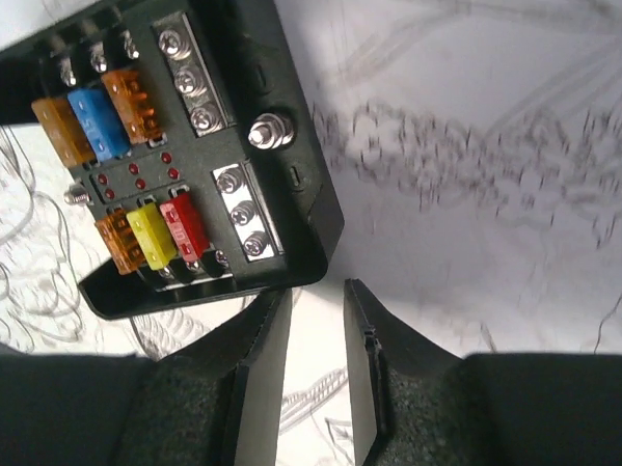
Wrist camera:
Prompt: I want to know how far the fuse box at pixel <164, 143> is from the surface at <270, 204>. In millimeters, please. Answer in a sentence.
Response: The vector from the fuse box at pixel <164, 143> to the surface at <270, 204> has a length of 34 millimetres.

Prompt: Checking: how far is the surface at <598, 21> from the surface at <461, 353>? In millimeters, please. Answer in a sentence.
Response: The surface at <461, 353> lies at a distance from the surface at <598, 21> of about 114 millimetres.

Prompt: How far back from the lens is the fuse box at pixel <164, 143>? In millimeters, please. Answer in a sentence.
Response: The estimated depth of the fuse box at pixel <164, 143> from the camera is 116 millimetres.

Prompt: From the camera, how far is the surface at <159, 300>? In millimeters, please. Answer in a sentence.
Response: As far as I can tell, the surface at <159, 300> is 143 millimetres from the camera.

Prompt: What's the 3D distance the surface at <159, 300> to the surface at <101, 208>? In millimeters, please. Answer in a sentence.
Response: A string stretched from the surface at <159, 300> to the surface at <101, 208> would measure 36 millimetres.

